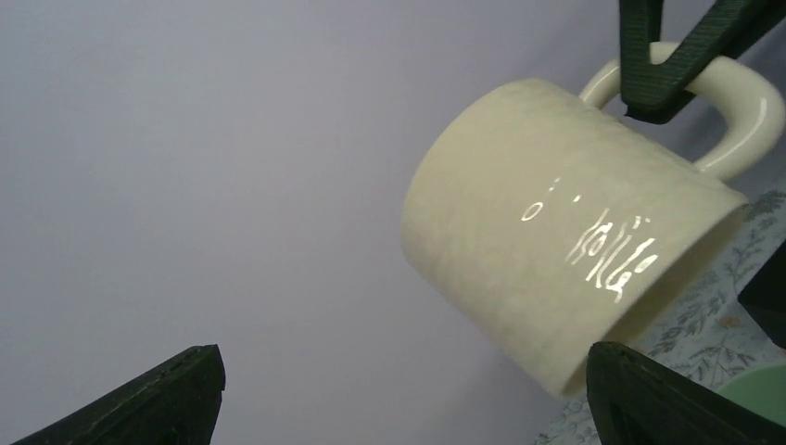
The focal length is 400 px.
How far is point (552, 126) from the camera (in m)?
0.140
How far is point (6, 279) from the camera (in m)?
0.418
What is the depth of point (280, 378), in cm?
45.8
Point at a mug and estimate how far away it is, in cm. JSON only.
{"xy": [565, 233], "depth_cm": 12.6}
